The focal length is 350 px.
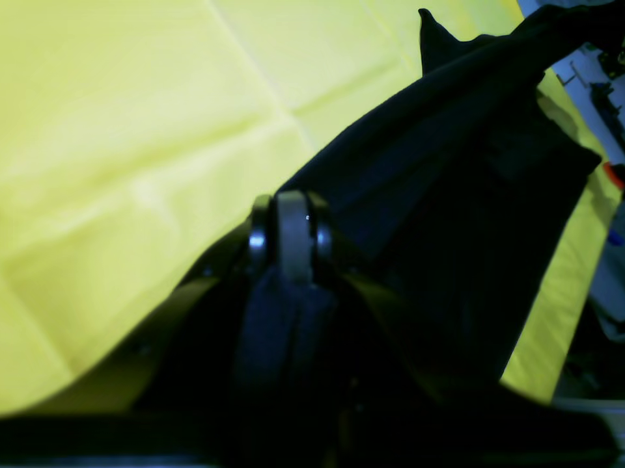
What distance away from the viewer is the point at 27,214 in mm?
175

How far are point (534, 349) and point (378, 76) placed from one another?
0.321m

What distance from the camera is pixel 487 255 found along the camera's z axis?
36.5 centimetres

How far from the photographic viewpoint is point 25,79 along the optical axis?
0.190m

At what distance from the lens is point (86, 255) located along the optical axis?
0.186 meters

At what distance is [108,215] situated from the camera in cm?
19.8

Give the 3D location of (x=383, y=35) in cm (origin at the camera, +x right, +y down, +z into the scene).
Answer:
(7.4, -21.2, 38.6)

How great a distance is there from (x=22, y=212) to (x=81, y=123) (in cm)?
6.3

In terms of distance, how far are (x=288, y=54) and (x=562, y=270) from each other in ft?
1.338

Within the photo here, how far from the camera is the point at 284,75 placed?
0.978 ft

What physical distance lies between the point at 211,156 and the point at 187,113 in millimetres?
34

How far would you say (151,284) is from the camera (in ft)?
0.659

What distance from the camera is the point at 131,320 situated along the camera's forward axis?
19.0 centimetres

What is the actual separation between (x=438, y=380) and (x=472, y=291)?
0.312m

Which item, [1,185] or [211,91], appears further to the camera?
[211,91]

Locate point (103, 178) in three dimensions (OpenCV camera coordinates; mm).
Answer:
(-125, -33, 201)

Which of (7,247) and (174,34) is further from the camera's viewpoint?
(174,34)

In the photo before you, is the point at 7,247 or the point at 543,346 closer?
the point at 7,247

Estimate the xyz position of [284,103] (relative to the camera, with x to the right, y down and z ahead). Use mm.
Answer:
(-24, -107, 290)

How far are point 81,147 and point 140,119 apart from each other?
0.136 ft

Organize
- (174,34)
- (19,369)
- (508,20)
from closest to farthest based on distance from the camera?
(19,369) → (174,34) → (508,20)

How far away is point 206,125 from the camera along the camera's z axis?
0.247m

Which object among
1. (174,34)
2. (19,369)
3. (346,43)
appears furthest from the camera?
(346,43)
